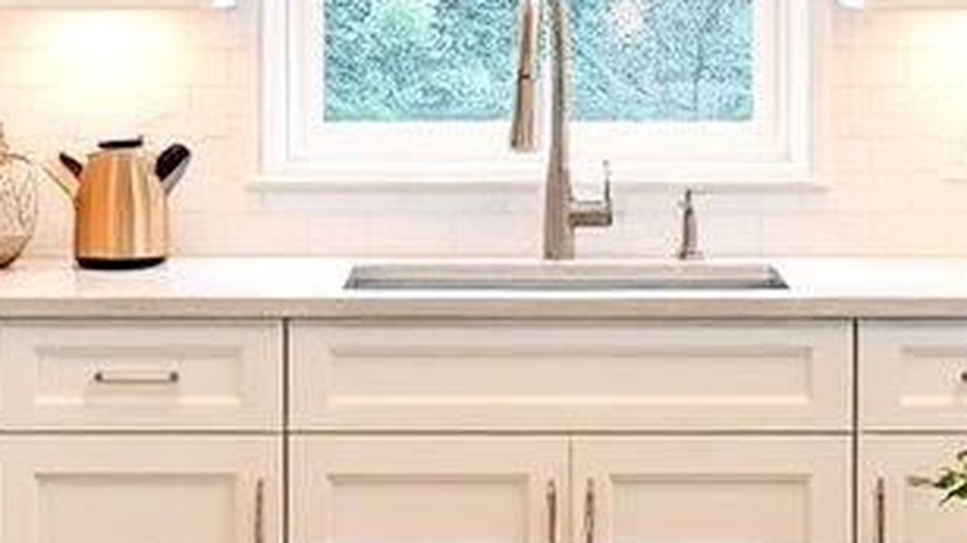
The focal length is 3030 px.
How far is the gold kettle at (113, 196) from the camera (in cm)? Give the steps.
Endpoints: (52, 169), (187, 169)
Actual size: about 23.1 cm
Size in pixels = 187 - 52 = 135 px
Distance = focal length * actual size / size in pixels = 3030 * 23.1 / 135 = 518.5 cm
